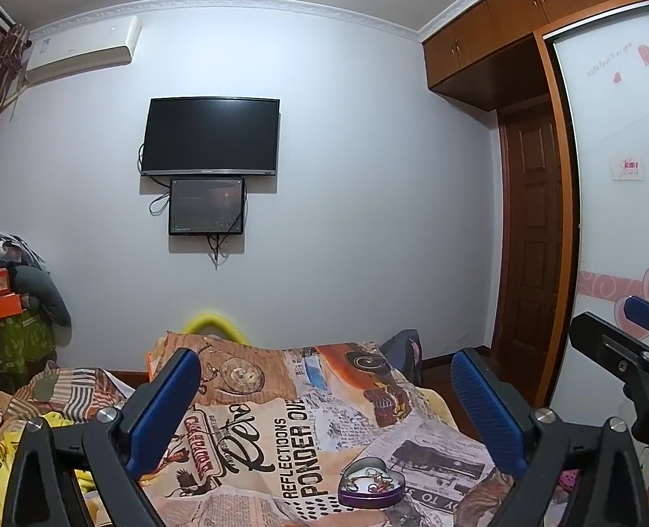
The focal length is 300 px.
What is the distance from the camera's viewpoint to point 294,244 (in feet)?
5.440

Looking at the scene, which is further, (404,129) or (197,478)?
(404,129)

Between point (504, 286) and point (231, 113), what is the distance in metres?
2.216

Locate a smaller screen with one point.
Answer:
[207, 206]

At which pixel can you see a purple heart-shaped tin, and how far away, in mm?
(372, 483), 366 mm

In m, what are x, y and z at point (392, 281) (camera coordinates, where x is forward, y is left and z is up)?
(1.869, -0.426, -0.115)

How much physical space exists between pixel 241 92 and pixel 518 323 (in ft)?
7.911

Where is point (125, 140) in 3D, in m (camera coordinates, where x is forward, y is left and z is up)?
(1.308, 1.100, 0.683)

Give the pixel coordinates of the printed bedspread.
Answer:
[276,445]

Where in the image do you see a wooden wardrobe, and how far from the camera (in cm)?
(537, 253), 172.8 cm

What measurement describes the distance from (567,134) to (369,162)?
45.23 inches

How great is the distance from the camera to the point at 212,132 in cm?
139.5

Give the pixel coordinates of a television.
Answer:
[211, 136]

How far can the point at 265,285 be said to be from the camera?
5.352 feet

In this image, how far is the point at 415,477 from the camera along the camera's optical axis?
1.271ft

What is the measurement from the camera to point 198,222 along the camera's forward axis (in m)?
1.422

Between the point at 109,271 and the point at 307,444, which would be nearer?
the point at 307,444

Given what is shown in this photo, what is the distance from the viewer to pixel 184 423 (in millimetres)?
565

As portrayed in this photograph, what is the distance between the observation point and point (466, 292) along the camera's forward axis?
2.089m

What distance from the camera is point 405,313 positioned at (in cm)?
192.4

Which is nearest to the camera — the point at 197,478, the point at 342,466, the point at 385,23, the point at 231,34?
the point at 197,478

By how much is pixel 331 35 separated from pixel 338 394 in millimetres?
2053
